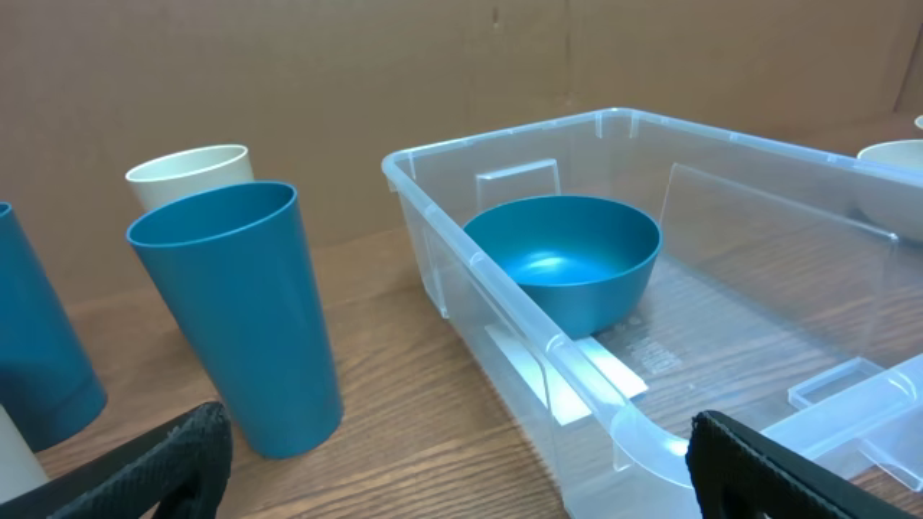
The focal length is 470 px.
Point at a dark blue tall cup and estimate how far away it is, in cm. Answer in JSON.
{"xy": [219, 244], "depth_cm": 22.9}
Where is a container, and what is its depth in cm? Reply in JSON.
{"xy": [770, 330], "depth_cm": 36.6}
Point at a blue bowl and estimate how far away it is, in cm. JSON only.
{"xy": [571, 244], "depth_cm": 46.6}
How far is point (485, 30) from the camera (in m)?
0.560
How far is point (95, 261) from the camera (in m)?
0.522
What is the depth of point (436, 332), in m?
0.419
